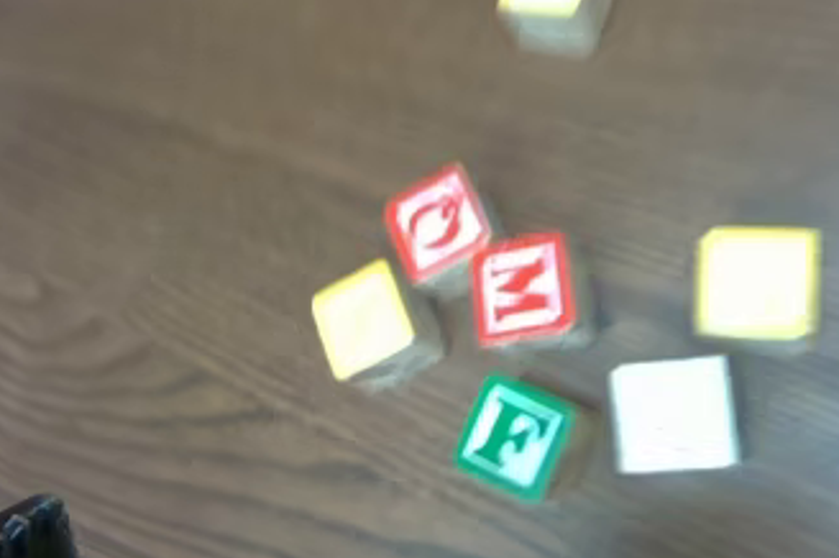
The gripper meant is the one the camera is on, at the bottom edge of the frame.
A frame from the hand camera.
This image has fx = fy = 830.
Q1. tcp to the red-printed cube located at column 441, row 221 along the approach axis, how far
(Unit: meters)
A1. 0.177 m ahead.

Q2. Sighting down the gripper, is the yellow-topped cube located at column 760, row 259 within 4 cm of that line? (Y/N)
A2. N

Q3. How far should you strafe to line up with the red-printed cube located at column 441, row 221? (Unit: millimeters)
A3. Just about 11 mm to the left.

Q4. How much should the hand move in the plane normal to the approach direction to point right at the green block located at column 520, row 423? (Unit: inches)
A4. The in-plane displacement from the gripper axis to the green block located at column 520, row 423 amounts to 0.5 in to the right and 3.1 in down.

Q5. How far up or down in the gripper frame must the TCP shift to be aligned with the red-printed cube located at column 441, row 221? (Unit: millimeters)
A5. The TCP, moving up or down in the gripper's frame to center on the red-printed cube located at column 441, row 221, needs to go 36 mm down.

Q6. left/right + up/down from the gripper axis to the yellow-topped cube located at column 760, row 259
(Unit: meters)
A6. The gripper should go 0.080 m to the right and 0.030 m down.

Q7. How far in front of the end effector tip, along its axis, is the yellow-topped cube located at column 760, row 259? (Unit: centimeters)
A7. I'd say 13.7 cm.

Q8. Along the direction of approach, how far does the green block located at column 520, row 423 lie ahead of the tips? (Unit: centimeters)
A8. The green block located at column 520, row 423 is 12.6 cm ahead.

